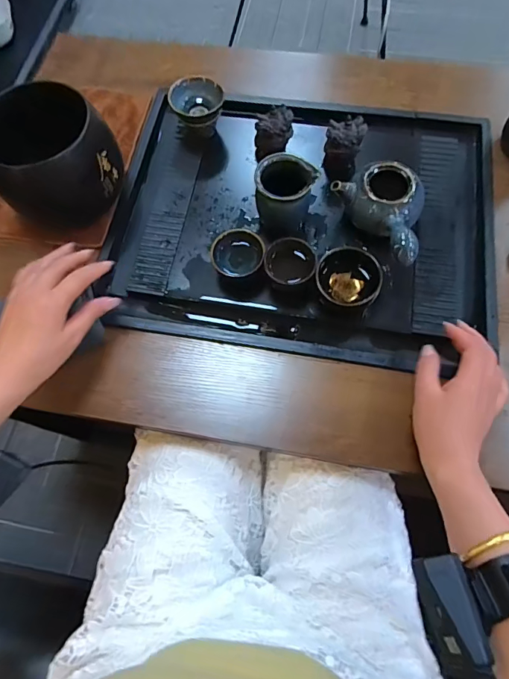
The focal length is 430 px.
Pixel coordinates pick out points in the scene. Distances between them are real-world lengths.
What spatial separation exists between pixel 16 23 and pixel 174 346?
155.1cm

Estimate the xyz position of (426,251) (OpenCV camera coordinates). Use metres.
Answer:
(0.218, -0.111, 0.537)

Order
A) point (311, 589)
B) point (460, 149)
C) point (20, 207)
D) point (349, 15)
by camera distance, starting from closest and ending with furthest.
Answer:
point (311, 589) < point (20, 207) < point (460, 149) < point (349, 15)

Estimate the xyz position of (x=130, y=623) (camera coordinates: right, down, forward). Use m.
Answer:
(-0.123, 0.281, 0.439)

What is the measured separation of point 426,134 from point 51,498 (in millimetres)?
1042

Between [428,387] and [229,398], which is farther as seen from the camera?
[229,398]

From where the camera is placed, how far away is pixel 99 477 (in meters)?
0.981

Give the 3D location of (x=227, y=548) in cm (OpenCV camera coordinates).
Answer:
(-3.0, 23.6, 49.7)

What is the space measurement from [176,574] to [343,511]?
0.190m

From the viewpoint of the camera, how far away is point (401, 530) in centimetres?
49.9

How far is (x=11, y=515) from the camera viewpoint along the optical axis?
98.2 cm

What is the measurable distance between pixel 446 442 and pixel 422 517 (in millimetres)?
158

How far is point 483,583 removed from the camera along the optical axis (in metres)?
0.336

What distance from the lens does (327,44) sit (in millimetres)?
1487

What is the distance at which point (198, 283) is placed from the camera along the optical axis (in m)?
0.550

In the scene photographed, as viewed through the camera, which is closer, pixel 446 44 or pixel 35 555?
pixel 35 555

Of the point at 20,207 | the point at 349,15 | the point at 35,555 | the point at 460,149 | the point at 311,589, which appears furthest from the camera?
the point at 349,15

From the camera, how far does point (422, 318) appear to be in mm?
510

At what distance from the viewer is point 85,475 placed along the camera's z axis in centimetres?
97.8

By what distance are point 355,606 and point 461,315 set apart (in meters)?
0.338

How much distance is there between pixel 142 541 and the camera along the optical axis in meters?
0.471

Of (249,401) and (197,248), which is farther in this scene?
(197,248)

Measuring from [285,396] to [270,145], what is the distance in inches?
13.40
